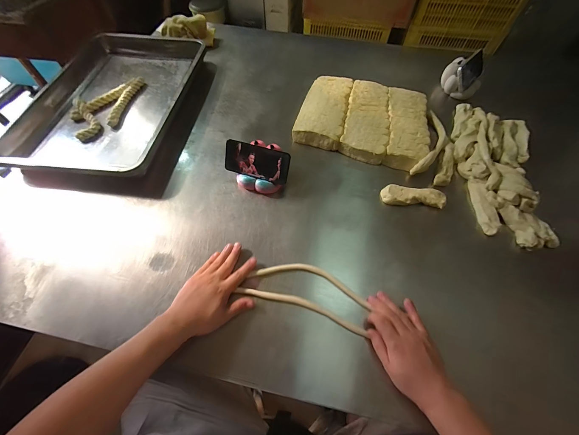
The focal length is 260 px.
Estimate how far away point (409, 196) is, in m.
0.59
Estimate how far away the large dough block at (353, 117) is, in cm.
73.2
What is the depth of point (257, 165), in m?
0.60
